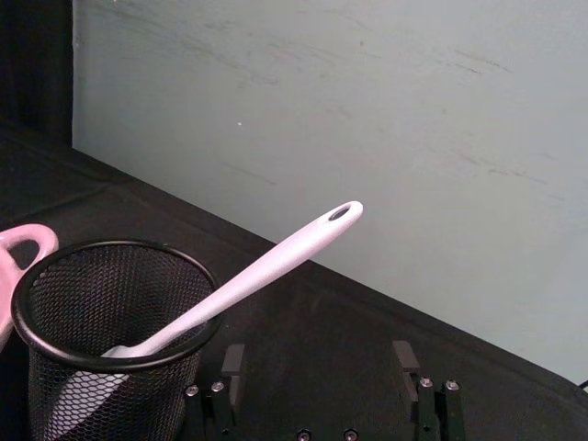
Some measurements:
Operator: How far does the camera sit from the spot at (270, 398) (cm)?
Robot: about 26.8 centimeters
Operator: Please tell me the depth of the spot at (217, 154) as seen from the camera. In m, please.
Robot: about 0.776 meters
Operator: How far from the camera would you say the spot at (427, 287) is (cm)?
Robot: about 73.9 centimeters
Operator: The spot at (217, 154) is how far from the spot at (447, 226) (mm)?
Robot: about 489 millimeters
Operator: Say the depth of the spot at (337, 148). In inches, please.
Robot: about 27.2 inches
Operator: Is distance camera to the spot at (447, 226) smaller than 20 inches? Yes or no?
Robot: no
